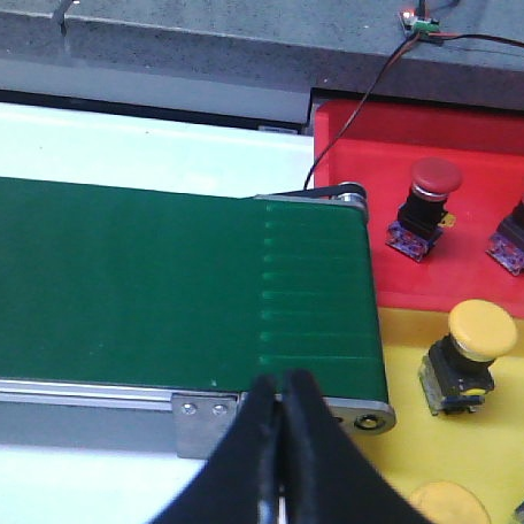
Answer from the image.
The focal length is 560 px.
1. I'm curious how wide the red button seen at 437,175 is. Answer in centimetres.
3.4 cm
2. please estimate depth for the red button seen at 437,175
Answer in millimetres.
405 mm
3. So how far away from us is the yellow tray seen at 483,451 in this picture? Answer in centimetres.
34.7 cm
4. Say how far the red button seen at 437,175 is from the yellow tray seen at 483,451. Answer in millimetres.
186 mm
